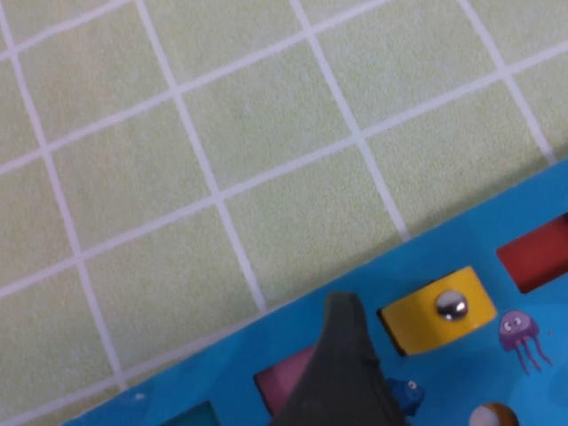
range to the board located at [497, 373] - 0.140 m.
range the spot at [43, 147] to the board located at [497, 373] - 0.152 m.
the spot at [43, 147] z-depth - 0.178 m.
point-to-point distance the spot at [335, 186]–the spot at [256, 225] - 0.027 m.
